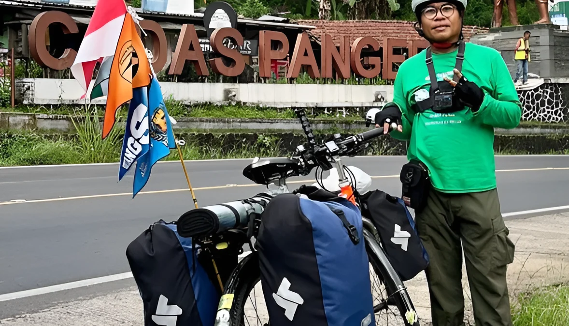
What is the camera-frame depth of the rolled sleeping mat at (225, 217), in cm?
310.5
